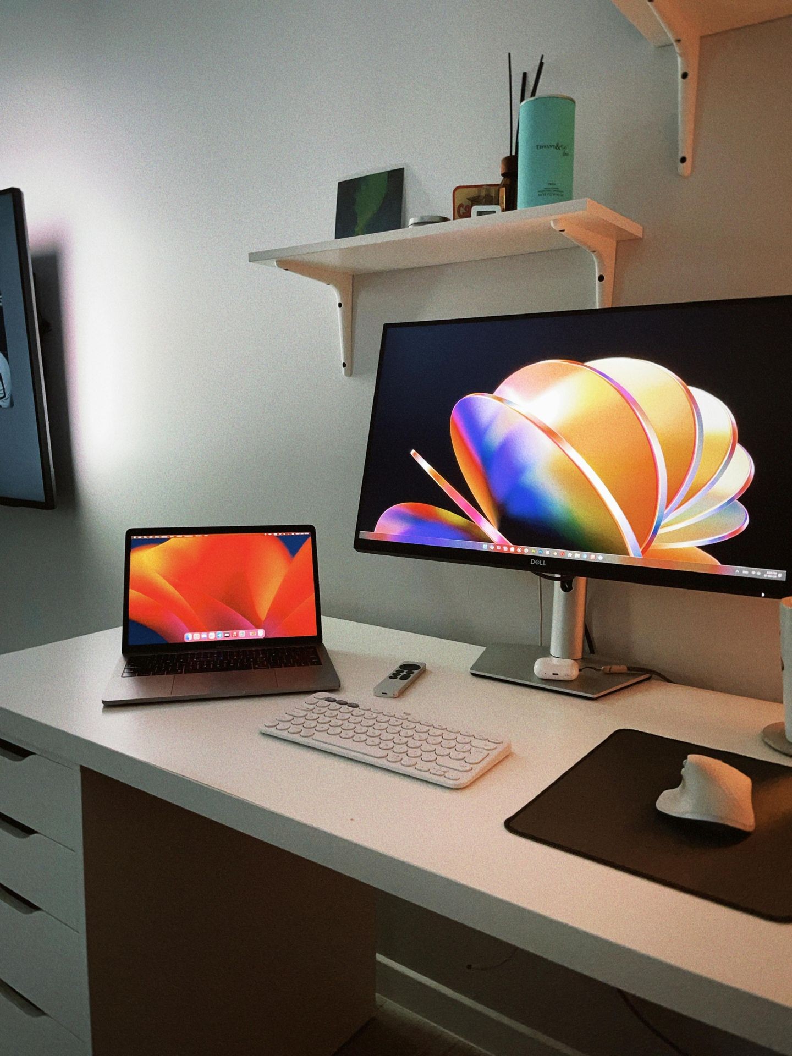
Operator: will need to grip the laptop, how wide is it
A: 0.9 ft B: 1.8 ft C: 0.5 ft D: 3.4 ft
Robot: A
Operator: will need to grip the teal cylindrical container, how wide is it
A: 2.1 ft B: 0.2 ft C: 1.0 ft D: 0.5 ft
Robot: B
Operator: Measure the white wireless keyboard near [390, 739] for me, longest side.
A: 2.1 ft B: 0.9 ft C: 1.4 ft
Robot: B
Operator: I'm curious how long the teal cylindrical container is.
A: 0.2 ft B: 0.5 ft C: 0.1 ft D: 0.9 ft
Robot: B
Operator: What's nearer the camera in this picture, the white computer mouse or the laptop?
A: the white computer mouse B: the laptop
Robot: A
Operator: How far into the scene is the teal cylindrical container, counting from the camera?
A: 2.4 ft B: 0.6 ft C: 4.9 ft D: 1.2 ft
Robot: C
